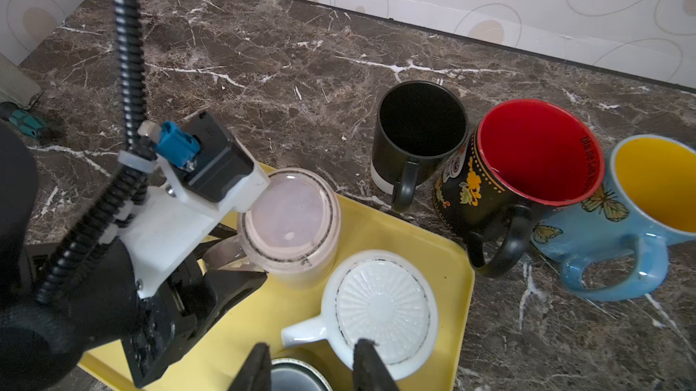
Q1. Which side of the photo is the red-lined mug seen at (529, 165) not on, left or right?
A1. left

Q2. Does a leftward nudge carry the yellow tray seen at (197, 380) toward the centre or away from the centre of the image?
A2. away from the centre

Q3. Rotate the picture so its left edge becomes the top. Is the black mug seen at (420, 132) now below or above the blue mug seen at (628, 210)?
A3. above

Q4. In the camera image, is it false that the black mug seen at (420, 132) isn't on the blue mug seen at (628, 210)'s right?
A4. no

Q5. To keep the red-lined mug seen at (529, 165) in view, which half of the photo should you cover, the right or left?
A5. left

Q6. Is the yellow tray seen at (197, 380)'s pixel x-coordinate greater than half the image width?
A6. no

